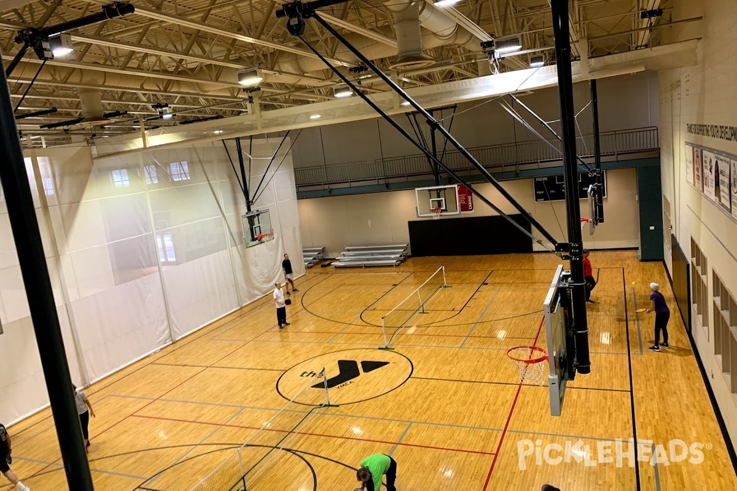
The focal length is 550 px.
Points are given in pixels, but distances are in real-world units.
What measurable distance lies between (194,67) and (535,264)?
610 inches

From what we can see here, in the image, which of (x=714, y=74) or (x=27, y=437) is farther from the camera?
(x=27, y=437)

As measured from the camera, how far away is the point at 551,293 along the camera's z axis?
574cm

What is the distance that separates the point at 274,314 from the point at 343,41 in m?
14.5

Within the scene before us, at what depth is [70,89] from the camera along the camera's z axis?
16891mm

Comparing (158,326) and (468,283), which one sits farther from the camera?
(468,283)

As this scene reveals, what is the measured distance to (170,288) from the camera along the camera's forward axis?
18094 millimetres

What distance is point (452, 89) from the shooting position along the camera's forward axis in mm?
12094

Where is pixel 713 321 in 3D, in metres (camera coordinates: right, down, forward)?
(6.17, 1.36, 9.76)

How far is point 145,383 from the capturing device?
14648 millimetres

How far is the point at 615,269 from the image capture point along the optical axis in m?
20.7

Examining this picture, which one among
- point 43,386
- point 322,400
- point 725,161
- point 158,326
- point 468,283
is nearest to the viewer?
point 725,161

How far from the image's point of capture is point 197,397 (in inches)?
519

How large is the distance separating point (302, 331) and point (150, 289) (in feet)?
16.4

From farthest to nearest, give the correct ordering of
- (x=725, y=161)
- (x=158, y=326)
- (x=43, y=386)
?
(x=158, y=326) > (x=43, y=386) > (x=725, y=161)

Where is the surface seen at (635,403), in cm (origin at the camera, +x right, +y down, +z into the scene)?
(501, 296, 1023)

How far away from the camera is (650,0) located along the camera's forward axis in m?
12.0

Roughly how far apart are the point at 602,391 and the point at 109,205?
13992 millimetres

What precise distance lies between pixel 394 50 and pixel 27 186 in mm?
11346

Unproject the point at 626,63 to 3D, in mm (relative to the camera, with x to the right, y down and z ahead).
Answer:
(5122, -3612, 10828)

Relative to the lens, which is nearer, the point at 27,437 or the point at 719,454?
the point at 719,454

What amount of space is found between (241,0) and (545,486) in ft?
33.5

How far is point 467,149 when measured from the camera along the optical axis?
86.5ft
